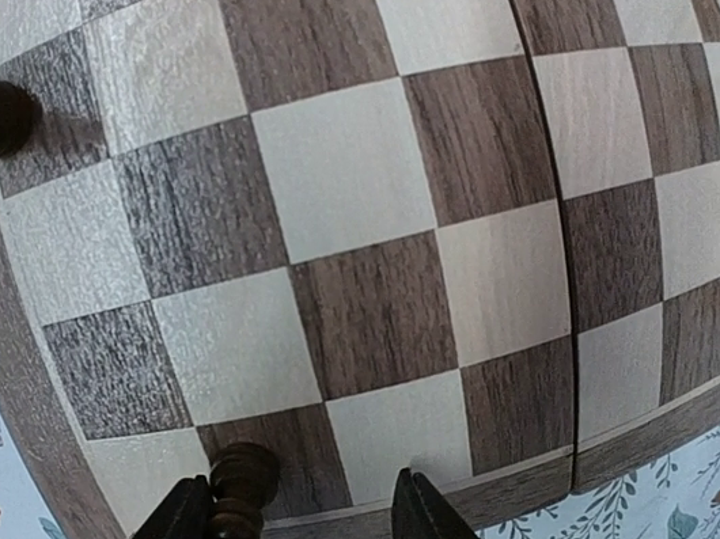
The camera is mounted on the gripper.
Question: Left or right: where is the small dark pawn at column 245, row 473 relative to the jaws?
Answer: left

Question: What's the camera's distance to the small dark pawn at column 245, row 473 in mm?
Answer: approximately 92 mm

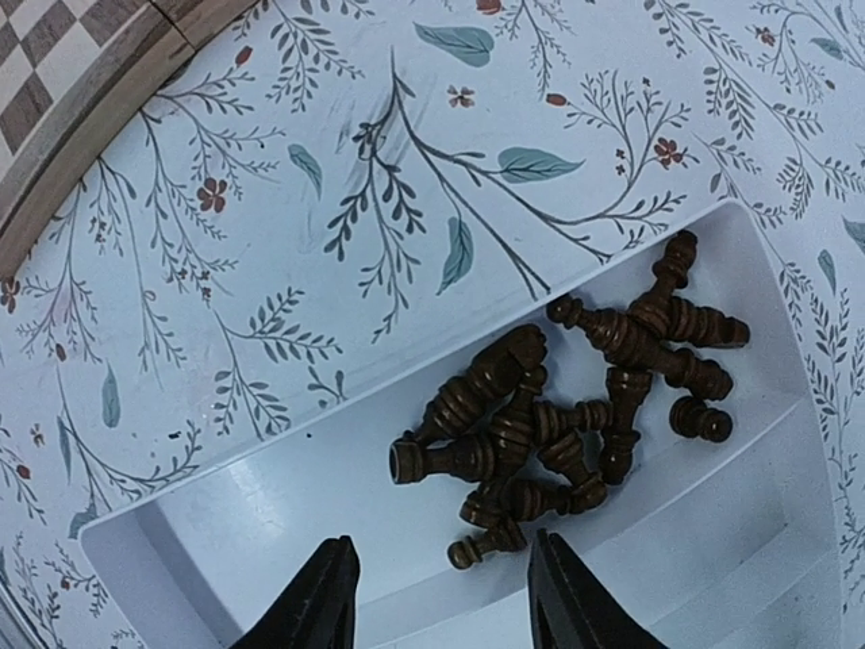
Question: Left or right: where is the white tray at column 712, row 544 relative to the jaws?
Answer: right

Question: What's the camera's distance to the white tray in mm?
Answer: approximately 163 mm

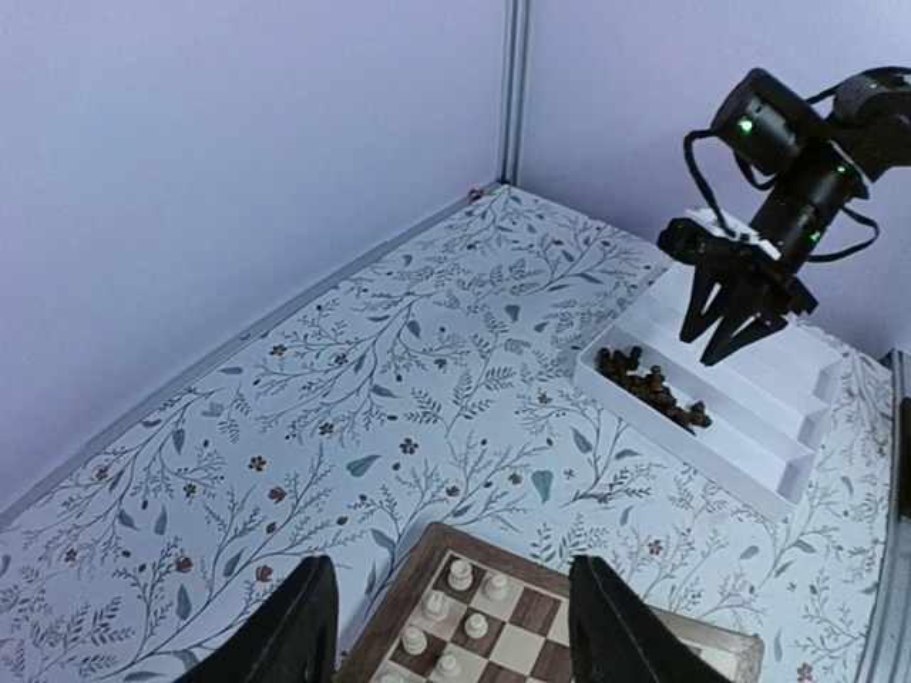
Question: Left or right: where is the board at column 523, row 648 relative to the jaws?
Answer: right

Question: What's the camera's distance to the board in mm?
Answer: approximately 282 mm

